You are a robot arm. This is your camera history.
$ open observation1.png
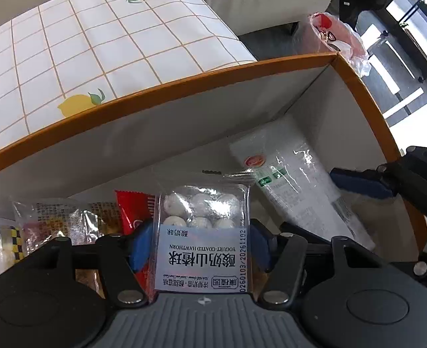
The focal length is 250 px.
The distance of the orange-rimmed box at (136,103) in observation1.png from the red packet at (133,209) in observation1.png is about 2.9 inches.
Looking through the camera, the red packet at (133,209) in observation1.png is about 6.1 inches away.
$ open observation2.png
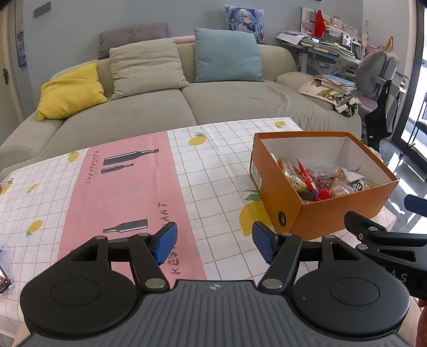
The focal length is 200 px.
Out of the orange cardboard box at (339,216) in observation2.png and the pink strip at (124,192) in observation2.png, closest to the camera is the orange cardboard box.
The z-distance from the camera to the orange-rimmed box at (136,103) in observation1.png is 4.4 inches.
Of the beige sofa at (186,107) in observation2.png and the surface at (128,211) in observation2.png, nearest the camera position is the surface at (128,211) in observation2.png.
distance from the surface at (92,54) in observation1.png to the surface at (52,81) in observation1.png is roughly 2.2 inches
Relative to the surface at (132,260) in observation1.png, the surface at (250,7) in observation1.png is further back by 16.7 inches.
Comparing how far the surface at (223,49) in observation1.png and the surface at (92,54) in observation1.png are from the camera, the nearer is the surface at (92,54) in observation1.png.
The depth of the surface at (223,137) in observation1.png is 8.9 inches.
